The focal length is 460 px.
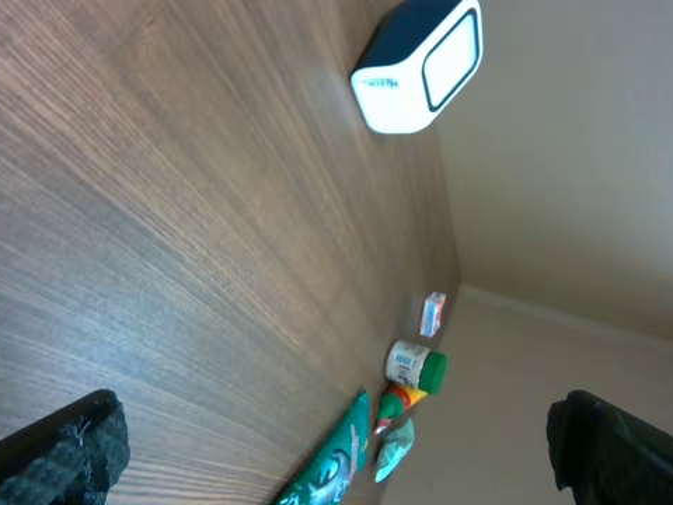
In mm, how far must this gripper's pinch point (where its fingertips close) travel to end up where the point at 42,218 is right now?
193

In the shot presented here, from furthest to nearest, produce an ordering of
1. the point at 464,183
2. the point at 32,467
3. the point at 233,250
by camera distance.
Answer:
the point at 464,183, the point at 233,250, the point at 32,467

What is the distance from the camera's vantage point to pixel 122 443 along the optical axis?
3.83 inches

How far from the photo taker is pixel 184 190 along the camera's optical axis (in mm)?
287

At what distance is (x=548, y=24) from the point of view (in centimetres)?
45.9

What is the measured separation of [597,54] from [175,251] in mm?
457

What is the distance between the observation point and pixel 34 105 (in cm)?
20.3

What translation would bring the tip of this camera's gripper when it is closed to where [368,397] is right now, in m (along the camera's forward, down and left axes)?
(0.594, 0.187, -0.047)

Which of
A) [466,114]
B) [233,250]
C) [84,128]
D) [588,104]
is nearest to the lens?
[84,128]

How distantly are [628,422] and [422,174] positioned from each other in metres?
0.607

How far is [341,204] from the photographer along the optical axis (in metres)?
0.470

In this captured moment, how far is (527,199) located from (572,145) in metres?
0.145

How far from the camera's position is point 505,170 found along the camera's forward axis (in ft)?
2.216

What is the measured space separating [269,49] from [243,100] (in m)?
0.044

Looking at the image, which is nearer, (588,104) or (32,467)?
(32,467)

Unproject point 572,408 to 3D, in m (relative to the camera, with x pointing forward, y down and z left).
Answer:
(0.091, 0.032, -0.048)

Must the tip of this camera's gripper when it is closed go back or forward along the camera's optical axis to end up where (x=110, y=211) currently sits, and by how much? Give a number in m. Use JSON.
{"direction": "forward", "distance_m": 0.152}

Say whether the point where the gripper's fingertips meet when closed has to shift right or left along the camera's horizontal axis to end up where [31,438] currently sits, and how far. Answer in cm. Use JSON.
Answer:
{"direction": "left", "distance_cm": 4.9}

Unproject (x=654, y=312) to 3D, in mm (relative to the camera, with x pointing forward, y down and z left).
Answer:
(815, 109, -582)

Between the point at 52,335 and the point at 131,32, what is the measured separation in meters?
0.161

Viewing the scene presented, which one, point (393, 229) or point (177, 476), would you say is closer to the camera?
point (177, 476)

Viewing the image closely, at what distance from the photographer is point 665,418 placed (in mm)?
821

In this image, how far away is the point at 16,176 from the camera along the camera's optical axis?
203 mm

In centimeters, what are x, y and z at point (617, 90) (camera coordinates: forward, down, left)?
(48.5, -17.6, -30.6)

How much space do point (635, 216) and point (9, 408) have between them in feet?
2.381

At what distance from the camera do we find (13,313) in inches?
8.51

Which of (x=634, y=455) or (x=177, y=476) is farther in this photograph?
(x=177, y=476)
